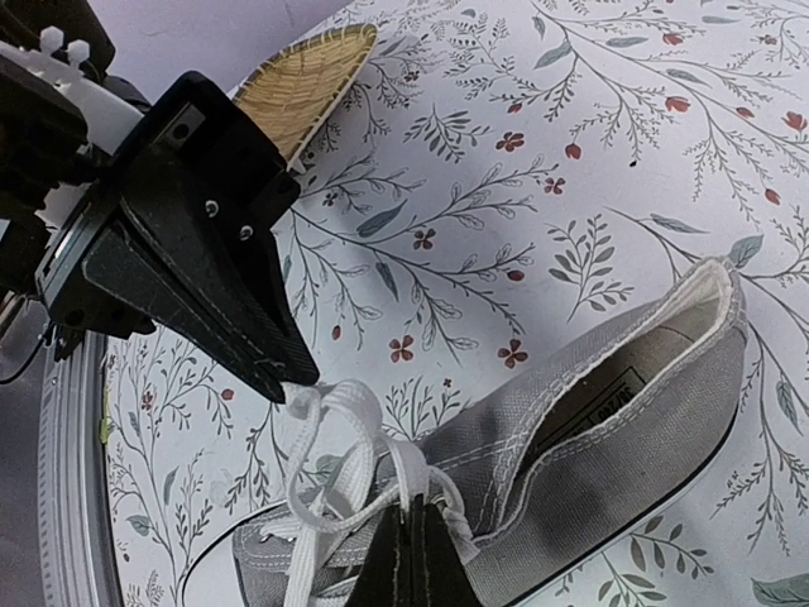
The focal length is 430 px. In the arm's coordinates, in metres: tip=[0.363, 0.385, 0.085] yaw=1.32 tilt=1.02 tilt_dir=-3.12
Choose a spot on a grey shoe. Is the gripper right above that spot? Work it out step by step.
Grey shoe: at (594, 439)
Going straight down, the gripper lands at: (491, 519)
Error right in the picture ≈ 0.044 m
Error up in the picture ≈ 0.018 m
Picture right, in the arm's axes = (cos(yaw), sin(yaw)) = (cos(1.32), sin(1.32)) = (0.248, 0.969)
Picture up, in the arm's axes = (-sin(yaw), cos(yaw)) = (-0.969, 0.248)
Move = error right × picture right + error up × picture up = 0.044 × (0.248, 0.969) + 0.018 × (-0.969, 0.248) = (-0.007, 0.047) m
Target = tip + move = (0.363, 0.385) + (-0.007, 0.047) = (0.356, 0.432) m
Distance to move = √((-0.007)² + 0.047²) = 0.048 m
Lined up (within 0.02 m)? 0.048 ≥ 0.02, so no
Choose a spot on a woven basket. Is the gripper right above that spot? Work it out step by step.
Woven basket: at (291, 95)
Going straight down, the gripper lands at: (491, 519)
Error right in the picture ≈ -0.143 m
Error up in the picture ≈ 0.358 m
Picture right, in the arm's axes = (cos(yaw), sin(yaw)) = (cos(1.32), sin(1.32)) = (0.248, 0.969)
Picture up, in the arm's axes = (-sin(yaw), cos(yaw)) = (-0.969, 0.248)
Move = error right × picture right + error up × picture up = -0.143 × (0.248, 0.969) + 0.358 × (-0.969, 0.248) = (-0.382, -0.050) m
Target = tip + move = (0.363, 0.385) + (-0.382, -0.050) = (-0.019, 0.335) m
Distance to move = √((-0.382)² + (-0.050)²) = 0.385 m
Lined up (within 0.02 m)? 0.385 ≥ 0.02, so no
